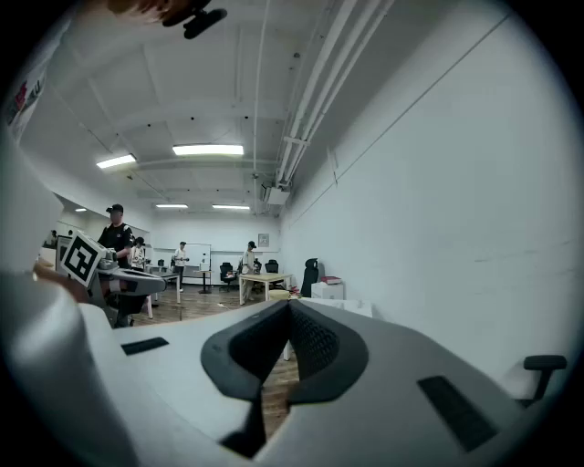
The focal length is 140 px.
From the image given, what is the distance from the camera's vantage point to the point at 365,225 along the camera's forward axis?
1.228m

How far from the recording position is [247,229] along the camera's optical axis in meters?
5.821

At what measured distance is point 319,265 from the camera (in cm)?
217.6

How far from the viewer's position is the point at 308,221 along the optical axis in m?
2.704

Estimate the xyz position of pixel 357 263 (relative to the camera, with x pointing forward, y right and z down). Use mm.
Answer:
(1327, 700, 323)

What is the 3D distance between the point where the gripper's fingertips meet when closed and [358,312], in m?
1.059

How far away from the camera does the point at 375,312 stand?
1007 mm

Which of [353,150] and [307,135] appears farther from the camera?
[307,135]

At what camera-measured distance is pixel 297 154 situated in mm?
2045

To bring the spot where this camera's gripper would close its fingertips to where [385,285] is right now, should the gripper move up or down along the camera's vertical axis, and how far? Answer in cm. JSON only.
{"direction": "down", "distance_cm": 38.0}

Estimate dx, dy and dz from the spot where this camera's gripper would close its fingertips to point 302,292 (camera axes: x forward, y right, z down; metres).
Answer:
(2.057, 0.221, 0.943)

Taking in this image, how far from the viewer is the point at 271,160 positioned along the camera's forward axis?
10.391 feet

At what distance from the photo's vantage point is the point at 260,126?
232.0cm

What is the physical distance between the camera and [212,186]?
412.2 cm

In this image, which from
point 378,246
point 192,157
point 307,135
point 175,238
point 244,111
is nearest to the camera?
point 378,246

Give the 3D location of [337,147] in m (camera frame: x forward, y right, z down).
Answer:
(1.663, 0.652, -1.159)

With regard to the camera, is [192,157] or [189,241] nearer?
[192,157]

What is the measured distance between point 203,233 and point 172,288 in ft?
8.193

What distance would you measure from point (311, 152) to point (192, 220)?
548.0 cm

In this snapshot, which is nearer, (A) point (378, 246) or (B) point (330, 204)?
(A) point (378, 246)

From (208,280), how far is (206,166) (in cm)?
435.3

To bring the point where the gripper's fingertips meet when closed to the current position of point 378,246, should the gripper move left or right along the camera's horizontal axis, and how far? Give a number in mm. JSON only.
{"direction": "right", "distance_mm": 768}

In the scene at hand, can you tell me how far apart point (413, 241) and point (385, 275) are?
367mm

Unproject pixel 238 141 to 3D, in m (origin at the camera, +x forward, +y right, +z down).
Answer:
(2.675, -1.137, -2.021)

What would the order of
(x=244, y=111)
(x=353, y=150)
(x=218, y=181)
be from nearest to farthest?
(x=353, y=150)
(x=244, y=111)
(x=218, y=181)

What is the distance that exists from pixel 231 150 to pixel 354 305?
263.2cm

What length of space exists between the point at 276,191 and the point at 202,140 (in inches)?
84.82
